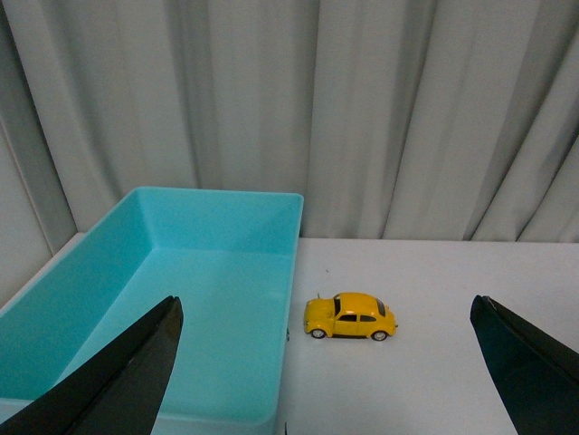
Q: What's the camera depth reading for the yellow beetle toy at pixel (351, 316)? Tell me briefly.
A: The depth is 39.8 centimetres.
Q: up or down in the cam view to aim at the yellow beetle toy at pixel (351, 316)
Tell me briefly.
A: That's a move down.
